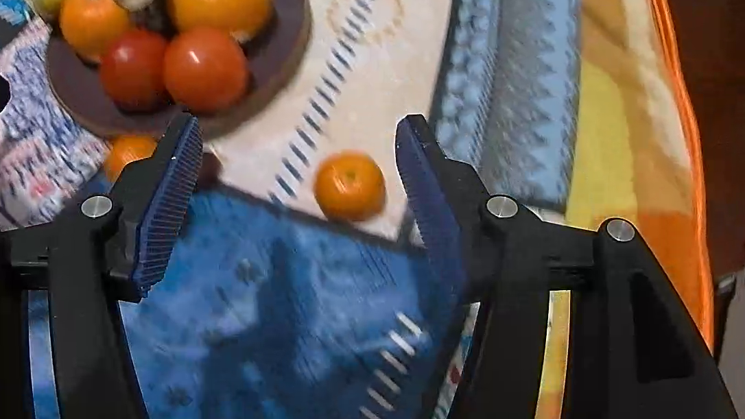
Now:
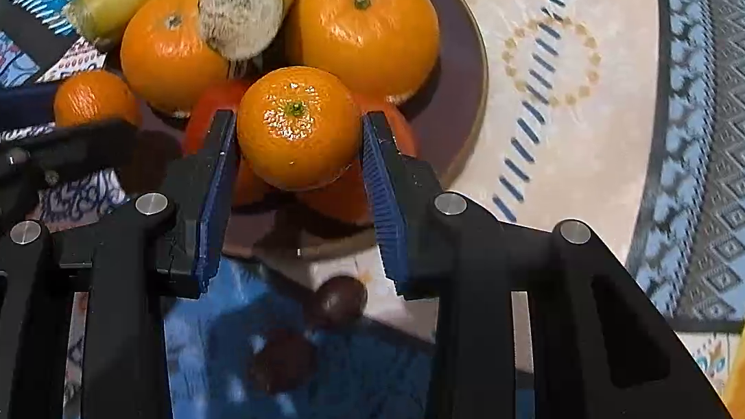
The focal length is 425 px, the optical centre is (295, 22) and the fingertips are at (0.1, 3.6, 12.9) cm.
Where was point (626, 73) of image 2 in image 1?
[424, 17]
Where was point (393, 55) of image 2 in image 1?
[231, 7]
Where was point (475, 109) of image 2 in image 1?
[295, 44]
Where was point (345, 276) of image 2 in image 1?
[206, 154]
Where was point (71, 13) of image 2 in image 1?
[24, 4]
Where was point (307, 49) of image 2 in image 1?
[177, 5]
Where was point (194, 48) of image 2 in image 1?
[109, 9]
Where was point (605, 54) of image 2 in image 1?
[408, 6]
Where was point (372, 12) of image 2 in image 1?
out of view
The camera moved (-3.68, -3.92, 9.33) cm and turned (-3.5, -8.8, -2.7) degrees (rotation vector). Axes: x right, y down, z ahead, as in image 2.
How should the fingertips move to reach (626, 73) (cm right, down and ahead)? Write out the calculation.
In image 1: (424, 17)
Lens distortion: too large to triangulate
Depth by eye ≈ 15.9 cm
Right of the camera ≈ 16.1 cm
Down from the camera ≈ 2.5 cm
From the fingertips = (right, down, depth) - fingertips = (16.1, 2.5, 15.9) - (0.1, 3.6, 12.9) = (16.0, -1.1, 3.0) cm
Is that point where the fingertips would close? no
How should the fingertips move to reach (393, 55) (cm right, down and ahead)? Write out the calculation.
In image 1: (231, 7)
Lens distortion: small
Corrected for the turn = (231, 7) rotated by (3.5, 8.8, 2.7) degrees = (298, -20)
Disparity in x = 298 - 393 = -95 px
Pixels from centre = 298 - 295 = 3 px
Depth = (focal length * move right - pixels from centre * move ahead) / disparity = (425 * (-3.68) - 3 * 9.33) / (-95) = (-1564 - 27.99) / (-95) = -1591.99 / (-95) = 16.8 cm
Right of the camera = (x - centre x) * depth / focal length = (393 - 295) * 16.8 / 425 = 3.9 cm
Down from the camera = (y - centre y) * depth / focal length = (55 - 22) * 16.8 / 425 = 1.3 cm
From the fingertips = (right, down, depth) - fingertips = (3.9, 1.3, 16.8) - (0.1, 3.6, 12.9) = (3.8, -2.3, 3.9) cm
Is that point where the fingertips would close? no
